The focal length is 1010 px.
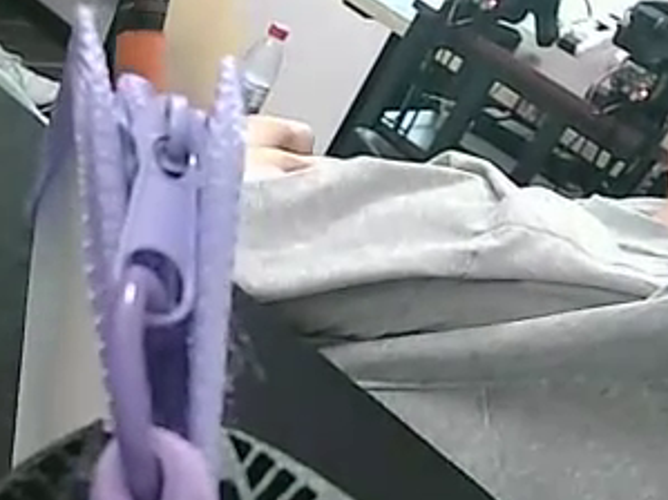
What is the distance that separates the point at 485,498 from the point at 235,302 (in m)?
0.181

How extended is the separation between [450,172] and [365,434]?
0.552ft

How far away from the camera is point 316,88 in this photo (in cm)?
223.7

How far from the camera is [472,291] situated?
0.596 m

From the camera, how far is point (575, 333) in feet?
1.832

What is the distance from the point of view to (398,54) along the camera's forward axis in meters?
1.283

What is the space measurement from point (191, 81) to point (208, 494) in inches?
3.84

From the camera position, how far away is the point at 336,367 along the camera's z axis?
1.940 ft

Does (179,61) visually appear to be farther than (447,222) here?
No

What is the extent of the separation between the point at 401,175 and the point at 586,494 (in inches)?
8.45

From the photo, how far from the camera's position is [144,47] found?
7.28 inches

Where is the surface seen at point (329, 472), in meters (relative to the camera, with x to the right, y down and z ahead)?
(-0.002, 0.110, 0.502)

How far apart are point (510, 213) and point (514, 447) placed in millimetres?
136

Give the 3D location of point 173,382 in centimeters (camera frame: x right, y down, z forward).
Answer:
(-1.9, 1.6, 12.0)

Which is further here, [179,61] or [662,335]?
[662,335]

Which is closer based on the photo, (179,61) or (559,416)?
(179,61)

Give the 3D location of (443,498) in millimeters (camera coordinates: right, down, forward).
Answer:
(56, 129, 531)

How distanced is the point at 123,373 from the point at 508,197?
486mm

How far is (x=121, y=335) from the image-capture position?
116 millimetres

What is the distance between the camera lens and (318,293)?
24.98 inches

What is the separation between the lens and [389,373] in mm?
627
